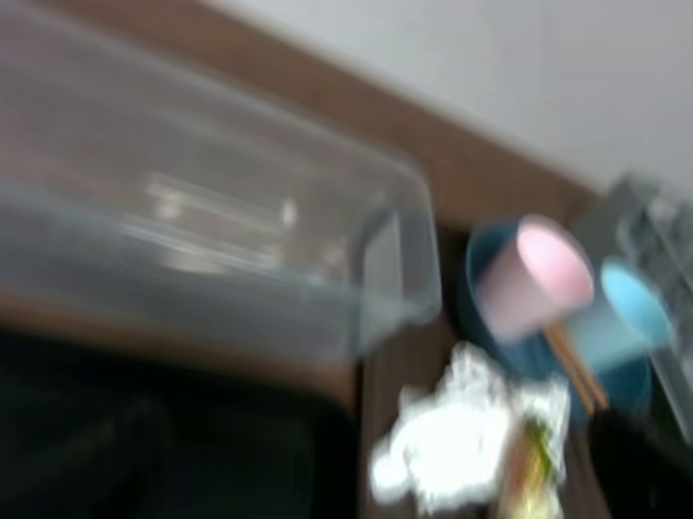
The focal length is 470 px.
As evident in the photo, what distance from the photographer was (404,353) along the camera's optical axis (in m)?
0.359

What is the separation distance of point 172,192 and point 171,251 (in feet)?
0.492

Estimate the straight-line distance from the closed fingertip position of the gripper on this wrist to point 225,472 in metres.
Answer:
0.197

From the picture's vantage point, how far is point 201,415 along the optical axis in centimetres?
27.2

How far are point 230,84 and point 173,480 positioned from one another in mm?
374

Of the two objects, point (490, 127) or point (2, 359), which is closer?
point (2, 359)

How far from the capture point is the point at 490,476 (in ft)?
0.964

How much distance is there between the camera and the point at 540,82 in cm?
60.7

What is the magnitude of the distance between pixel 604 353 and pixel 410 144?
311 mm

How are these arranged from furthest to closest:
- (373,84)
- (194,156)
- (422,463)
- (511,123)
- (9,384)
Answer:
(511,123) > (373,84) > (194,156) > (422,463) > (9,384)

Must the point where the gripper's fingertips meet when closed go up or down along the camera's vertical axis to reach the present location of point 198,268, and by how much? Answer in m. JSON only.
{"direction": "up", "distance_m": 0.029}

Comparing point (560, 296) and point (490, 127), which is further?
point (490, 127)

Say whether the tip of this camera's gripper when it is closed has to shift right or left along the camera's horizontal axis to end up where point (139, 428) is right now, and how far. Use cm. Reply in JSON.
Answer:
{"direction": "left", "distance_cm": 4.4}

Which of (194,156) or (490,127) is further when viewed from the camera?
(490,127)

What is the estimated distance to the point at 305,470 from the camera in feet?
0.905

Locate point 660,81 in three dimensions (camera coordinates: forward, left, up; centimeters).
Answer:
(59.5, -42.1, 23.9)

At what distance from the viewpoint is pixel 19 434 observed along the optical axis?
234 millimetres

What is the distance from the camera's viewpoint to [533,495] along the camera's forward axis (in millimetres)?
271

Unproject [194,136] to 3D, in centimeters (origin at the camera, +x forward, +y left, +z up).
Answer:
(32.6, 10.3, 8.4)

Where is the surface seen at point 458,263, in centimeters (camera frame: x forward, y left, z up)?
(45.5, -11.0, -0.4)

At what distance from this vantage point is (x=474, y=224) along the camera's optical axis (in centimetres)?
50.7

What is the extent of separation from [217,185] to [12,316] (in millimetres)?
153

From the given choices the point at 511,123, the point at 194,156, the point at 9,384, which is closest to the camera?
the point at 9,384

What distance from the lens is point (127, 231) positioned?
0.705 feet

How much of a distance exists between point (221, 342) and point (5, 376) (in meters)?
0.108

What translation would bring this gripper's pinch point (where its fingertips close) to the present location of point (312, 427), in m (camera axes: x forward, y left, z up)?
(0.195, 0.027, -0.069)

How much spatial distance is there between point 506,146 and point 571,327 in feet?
1.155
